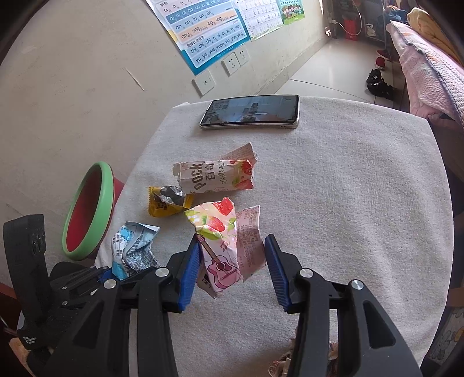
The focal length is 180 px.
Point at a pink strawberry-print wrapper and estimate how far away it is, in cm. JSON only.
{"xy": [215, 221], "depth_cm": 11.7}
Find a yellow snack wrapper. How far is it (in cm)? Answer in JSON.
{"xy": [166, 200], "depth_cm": 20.8}
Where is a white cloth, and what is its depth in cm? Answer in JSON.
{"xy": [351, 190], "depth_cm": 16.1}
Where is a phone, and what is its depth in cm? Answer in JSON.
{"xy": [277, 110], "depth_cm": 23.7}
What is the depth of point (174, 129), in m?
0.323
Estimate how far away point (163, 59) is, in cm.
44.6
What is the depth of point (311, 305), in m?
0.053
